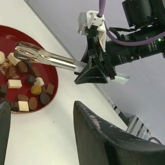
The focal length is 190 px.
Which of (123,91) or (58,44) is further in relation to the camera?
(123,91)

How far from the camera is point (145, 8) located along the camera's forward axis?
0.38 m

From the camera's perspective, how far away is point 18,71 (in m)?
0.54

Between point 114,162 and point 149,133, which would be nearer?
point 114,162

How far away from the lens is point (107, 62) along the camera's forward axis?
0.40m

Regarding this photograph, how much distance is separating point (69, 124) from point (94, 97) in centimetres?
18.1

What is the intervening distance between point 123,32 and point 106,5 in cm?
35.6

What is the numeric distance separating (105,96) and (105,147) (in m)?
0.71

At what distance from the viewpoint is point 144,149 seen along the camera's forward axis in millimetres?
60

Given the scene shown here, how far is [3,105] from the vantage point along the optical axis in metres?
0.12

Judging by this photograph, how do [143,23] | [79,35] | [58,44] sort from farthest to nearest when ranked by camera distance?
[79,35] > [58,44] > [143,23]

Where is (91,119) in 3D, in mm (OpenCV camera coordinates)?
(4, 20, 106)

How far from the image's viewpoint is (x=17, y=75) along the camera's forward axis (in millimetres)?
526

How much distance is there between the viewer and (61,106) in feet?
1.93

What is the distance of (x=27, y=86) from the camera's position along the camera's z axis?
0.53 metres

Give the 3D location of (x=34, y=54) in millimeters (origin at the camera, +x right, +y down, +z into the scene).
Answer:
(-105, -62, 408)

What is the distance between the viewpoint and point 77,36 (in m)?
0.82

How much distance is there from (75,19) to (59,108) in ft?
1.33

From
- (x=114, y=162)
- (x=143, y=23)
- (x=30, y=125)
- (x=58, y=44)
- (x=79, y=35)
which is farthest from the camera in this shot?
(x=79, y=35)

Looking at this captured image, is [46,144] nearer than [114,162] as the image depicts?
No

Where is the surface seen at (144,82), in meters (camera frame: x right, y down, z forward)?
(0.223, -0.002, 0.771)

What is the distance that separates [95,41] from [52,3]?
52.4cm

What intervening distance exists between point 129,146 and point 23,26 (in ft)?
2.26
